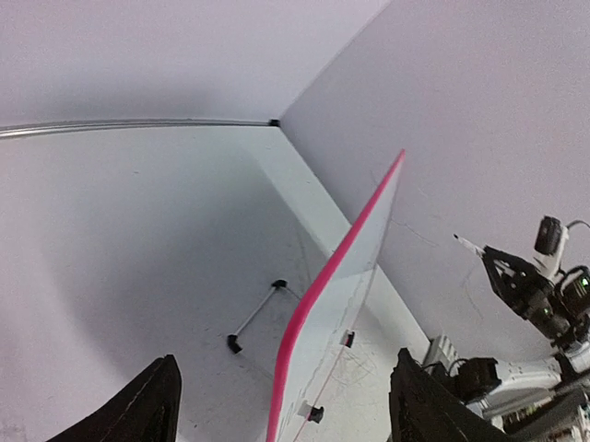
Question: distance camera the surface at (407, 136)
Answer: 69.4 centimeters.

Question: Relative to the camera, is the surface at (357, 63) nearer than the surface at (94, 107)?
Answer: No.

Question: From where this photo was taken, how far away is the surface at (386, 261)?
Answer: 77.5 centimeters.

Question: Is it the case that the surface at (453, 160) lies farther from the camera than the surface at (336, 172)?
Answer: No.

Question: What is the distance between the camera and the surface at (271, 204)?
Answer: 62.6 centimeters.

